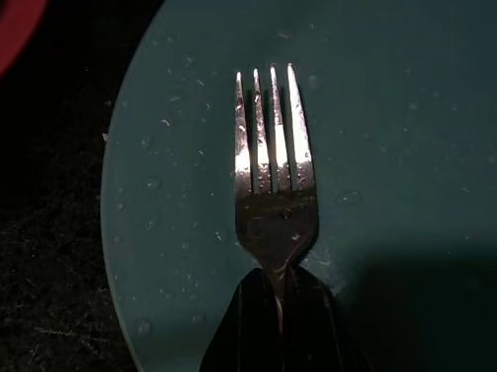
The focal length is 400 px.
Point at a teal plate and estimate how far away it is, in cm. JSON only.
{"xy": [432, 97], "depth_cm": 11.9}
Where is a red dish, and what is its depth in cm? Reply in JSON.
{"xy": [1, 27], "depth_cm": 12.7}
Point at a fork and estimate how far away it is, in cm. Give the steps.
Pixel: (275, 182)
Edge pixels: (236, 200), (316, 195)
Size in pixels = √((316 − 236)² + (200 − 195)²) = 80 px
Real size ≈ 2.2 cm
Distance from the camera = focal length × real size ÷ size in pixels = 400 × 2.2 ÷ 80 = 11.0 cm
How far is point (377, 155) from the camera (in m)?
0.11
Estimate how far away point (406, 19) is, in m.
0.12
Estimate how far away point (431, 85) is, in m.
0.12
